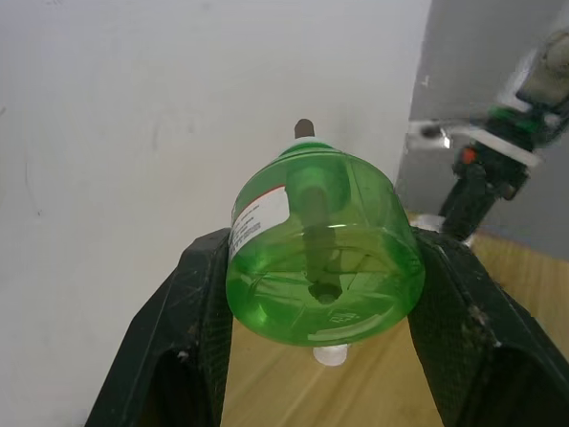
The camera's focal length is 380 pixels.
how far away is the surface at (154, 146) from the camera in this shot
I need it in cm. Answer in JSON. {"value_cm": 23.7}
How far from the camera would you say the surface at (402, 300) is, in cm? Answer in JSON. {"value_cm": 7.9}
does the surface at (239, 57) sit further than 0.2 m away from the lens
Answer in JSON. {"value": true}
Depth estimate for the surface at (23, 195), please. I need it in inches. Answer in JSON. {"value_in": 7.2}
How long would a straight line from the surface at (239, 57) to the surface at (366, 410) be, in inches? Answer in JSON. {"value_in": 10.6}
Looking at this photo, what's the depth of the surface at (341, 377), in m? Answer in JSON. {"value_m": 0.287}
